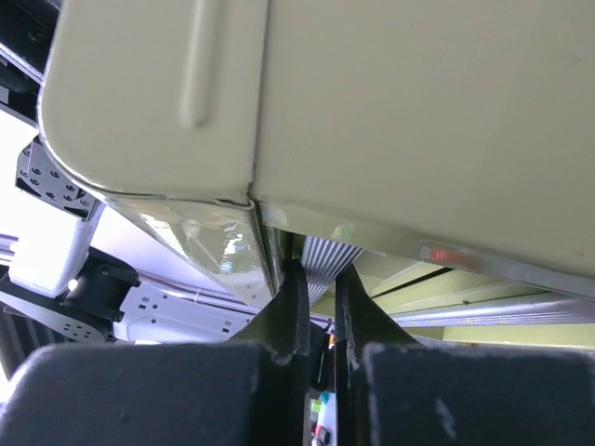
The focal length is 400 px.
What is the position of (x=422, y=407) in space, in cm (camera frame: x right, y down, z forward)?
(1.0, 1.4, 3.0)

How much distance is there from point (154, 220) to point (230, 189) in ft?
0.067

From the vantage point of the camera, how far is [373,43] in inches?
2.41

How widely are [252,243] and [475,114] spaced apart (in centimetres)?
4.6

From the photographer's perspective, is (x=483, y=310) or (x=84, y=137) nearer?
(x=84, y=137)

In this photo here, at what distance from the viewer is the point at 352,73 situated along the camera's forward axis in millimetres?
61

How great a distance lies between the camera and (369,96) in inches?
2.36

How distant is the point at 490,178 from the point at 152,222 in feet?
0.183

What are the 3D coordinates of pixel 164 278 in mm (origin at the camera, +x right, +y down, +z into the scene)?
(-280, 117, 875)

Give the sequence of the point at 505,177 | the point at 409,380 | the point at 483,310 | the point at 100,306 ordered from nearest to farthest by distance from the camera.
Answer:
the point at 409,380, the point at 505,177, the point at 483,310, the point at 100,306

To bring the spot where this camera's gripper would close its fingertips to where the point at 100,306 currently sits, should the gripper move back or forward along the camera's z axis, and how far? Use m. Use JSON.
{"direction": "forward", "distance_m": 0.340}

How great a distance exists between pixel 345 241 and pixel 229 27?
3.8 centimetres

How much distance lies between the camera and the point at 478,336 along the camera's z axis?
0.786 feet

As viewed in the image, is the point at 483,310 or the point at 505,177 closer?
the point at 505,177

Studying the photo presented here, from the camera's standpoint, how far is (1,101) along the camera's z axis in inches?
10.89

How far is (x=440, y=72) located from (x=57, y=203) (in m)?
0.362

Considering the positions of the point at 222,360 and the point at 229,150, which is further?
the point at 229,150

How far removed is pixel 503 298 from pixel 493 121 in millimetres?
84

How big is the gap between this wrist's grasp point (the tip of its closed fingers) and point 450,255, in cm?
8.9

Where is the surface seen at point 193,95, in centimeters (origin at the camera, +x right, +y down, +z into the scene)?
(-1.5, -1.8, 5.9)

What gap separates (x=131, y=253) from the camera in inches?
33.54

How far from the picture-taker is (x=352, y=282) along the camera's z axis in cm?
11.6

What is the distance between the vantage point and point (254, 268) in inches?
4.04

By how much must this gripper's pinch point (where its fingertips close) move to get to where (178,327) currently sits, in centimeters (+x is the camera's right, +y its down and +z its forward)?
(-15.4, 11.1, 35.5)

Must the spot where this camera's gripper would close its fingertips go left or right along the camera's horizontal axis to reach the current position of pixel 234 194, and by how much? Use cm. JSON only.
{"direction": "left", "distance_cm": 2.0}

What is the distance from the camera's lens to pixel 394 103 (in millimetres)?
60

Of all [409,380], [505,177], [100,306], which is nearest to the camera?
[409,380]
